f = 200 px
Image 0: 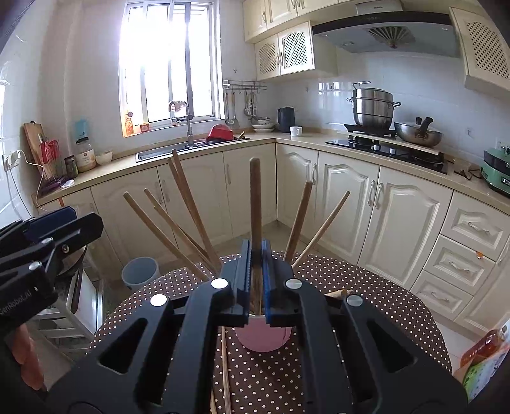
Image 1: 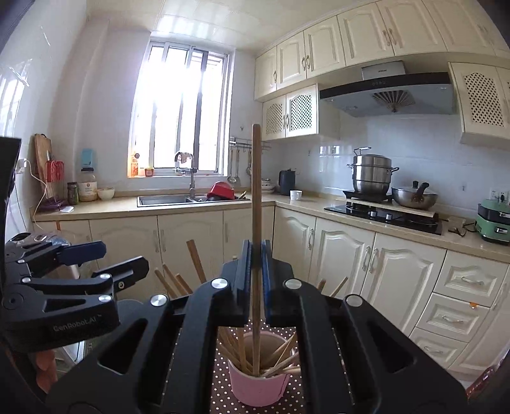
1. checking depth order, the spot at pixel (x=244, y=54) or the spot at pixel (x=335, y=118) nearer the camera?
the spot at pixel (x=335, y=118)
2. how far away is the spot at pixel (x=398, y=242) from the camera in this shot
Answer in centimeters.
74.1 centimeters
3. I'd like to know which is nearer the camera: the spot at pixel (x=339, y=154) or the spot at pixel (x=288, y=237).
the spot at pixel (x=288, y=237)
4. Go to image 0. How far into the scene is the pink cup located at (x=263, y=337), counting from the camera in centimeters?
18.5 centimeters
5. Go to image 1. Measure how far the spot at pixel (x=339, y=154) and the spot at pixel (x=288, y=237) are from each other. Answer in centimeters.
88.8 centimeters
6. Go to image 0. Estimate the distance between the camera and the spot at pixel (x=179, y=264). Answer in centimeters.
127.9 centimeters
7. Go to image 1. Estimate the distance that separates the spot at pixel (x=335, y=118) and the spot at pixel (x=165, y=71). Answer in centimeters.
164.0 centimeters
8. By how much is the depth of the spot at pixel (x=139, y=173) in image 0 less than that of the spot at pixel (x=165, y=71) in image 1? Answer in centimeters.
50.8 centimeters
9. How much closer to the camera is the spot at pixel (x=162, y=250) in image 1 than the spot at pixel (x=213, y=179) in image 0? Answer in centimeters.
18.1 centimeters
